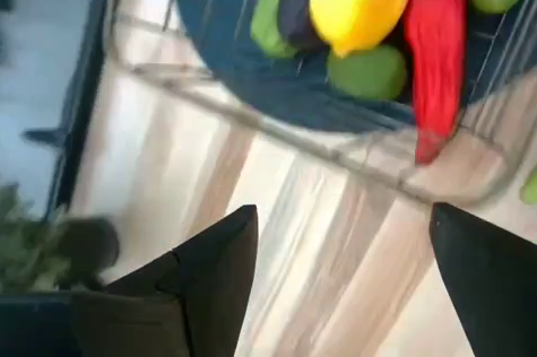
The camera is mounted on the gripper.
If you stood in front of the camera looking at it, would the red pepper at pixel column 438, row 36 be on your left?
yes
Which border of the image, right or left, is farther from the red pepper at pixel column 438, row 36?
left
